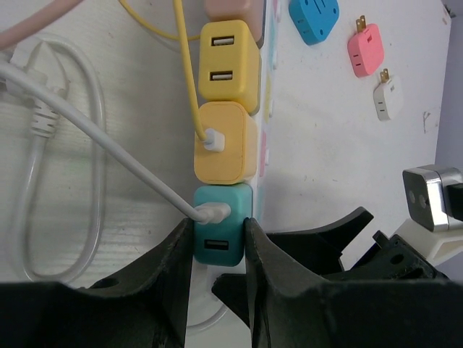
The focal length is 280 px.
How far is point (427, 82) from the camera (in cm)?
56.5
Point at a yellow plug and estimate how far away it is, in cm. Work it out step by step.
Position in the image: (232, 166)
Endpoints: (225, 101), (225, 184)
Apparent size = 184 - 101 = 83 px
Actual size ≈ 4.1 cm
Depth = focal length × actual size / apparent size = 280 × 4.1 / 83 = 13.8 cm
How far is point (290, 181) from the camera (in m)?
0.313
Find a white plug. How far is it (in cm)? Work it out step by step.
Position in the image: (388, 96)
Endpoints: (384, 70), (392, 119)
Apparent size = √((392 - 384)² + (119 - 70)²) = 50 px
Actual size ≈ 7.5 cm
Depth = focal length × actual size / apparent size = 280 × 7.5 / 50 = 42.0 cm
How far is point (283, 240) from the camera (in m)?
0.257
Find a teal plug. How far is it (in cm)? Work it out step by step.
Position in the image: (219, 242)
Endpoints: (194, 225), (242, 225)
Apparent size = 242 - 194 = 48 px
Actual size ≈ 2.4 cm
Depth = focal length × actual size / apparent size = 280 × 2.4 / 48 = 14.0 cm
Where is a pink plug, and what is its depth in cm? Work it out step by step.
Position in the image: (365, 48)
Endpoints: (358, 20), (372, 74)
Apparent size = √((372 - 358)² + (74 - 20)²) = 56 px
Actual size ≈ 7.2 cm
Depth = focal length × actual size / apparent size = 280 × 7.2 / 56 = 36.0 cm
